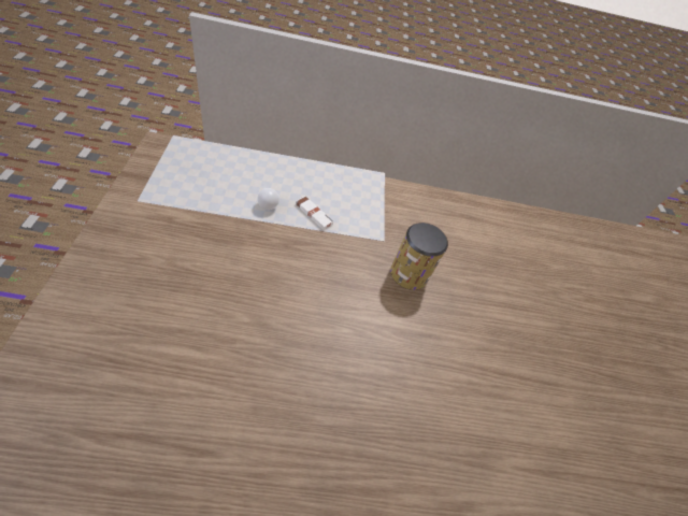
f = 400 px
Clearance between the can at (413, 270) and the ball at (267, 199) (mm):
251
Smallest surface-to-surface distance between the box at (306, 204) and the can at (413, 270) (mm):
143
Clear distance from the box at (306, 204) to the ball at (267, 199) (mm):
35
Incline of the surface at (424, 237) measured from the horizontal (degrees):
0
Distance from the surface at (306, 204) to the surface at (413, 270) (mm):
261
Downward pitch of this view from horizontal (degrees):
51
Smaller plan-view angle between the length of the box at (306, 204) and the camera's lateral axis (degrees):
46
